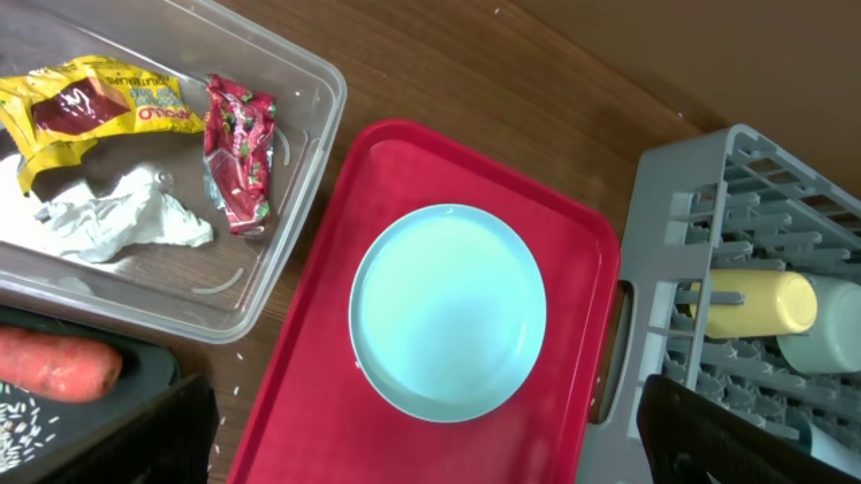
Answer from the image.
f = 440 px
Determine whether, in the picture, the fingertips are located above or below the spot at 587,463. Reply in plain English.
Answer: The fingertips appear above the spot at 587,463 in the picture.
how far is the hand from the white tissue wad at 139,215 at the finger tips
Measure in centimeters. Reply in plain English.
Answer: The gap from the gripper tips to the white tissue wad at 139,215 is around 29.2 cm.
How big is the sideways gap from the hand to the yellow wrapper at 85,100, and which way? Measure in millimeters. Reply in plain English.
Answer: Measured sideways from the fingers, the position of the yellow wrapper at 85,100 is 213 mm to the left.
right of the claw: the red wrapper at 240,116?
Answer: no
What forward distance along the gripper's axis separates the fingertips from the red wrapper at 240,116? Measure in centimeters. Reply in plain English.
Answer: Measured along the approach axis, the fingertips are short of the red wrapper at 240,116 by 26.7 cm.
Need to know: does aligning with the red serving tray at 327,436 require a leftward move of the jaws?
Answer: yes
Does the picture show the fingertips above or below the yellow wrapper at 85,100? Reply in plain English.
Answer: The fingertips appear below the yellow wrapper at 85,100 in the picture.
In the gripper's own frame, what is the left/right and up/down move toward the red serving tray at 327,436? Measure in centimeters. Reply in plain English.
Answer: The sideways and vertical offset from the gripper's axis to the red serving tray at 327,436 is 8.1 cm to the left and 21.7 cm down.
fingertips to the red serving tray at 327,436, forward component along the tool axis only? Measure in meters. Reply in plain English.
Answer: Along where the gripper points, the separation between its tips and the red serving tray at 327,436 is 0.171 m.
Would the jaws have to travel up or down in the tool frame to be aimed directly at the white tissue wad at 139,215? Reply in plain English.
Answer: In the gripper frame, pointing straight at the white tissue wad at 139,215 requires the gripper to move down.
